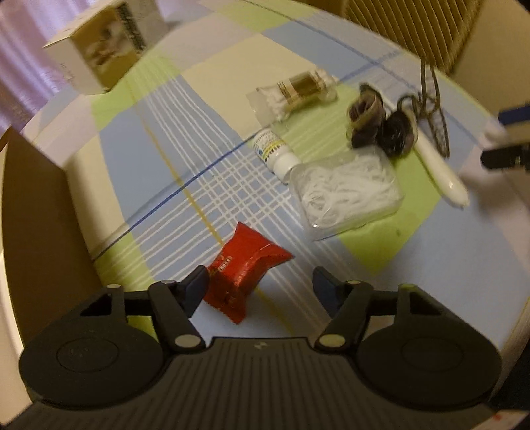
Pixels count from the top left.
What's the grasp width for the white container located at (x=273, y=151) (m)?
0.024 meters

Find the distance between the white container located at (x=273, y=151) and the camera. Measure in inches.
8.0 inches

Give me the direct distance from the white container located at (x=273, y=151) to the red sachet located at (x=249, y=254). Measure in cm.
8.8 centimeters

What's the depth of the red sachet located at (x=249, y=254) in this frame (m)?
0.178 meters

